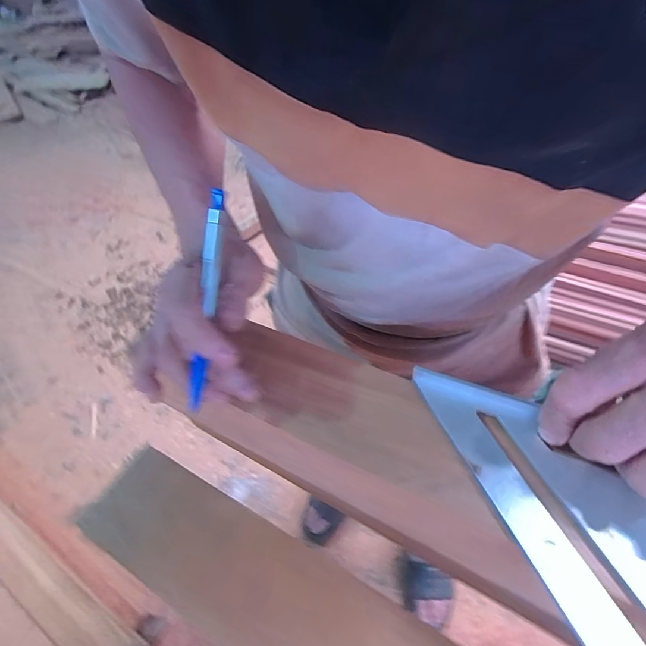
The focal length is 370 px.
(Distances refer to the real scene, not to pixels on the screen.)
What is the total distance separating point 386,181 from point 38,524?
121.2cm

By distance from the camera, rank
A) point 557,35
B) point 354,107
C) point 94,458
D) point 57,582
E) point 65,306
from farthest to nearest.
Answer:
point 65,306 → point 94,458 → point 57,582 → point 354,107 → point 557,35

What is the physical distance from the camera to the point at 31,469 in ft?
3.717

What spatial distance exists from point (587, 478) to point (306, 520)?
0.925m

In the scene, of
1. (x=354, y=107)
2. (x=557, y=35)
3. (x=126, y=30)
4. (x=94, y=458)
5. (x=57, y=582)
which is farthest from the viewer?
(x=94, y=458)

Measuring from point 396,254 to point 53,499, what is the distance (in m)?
1.249

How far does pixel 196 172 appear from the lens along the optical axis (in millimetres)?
325

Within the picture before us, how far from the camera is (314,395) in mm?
270

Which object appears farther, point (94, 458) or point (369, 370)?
point (94, 458)

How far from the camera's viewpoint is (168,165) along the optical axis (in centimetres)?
34.2

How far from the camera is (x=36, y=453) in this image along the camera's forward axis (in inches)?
46.57

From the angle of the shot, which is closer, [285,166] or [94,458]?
[285,166]

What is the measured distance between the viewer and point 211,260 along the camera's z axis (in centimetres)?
24.3

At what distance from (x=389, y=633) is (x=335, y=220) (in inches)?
10.75

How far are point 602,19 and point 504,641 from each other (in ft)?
3.604

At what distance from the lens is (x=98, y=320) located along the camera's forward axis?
1.582 meters

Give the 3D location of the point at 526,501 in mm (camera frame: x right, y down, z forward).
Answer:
(116, 102, 210)

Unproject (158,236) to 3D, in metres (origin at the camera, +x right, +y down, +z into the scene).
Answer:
(-0.911, -0.481, 2.049)

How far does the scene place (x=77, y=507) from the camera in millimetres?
1034

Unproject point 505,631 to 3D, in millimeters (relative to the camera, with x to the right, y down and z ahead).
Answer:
(406, 686, 823)

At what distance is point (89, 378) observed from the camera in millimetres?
1443

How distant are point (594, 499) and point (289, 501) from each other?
0.965m
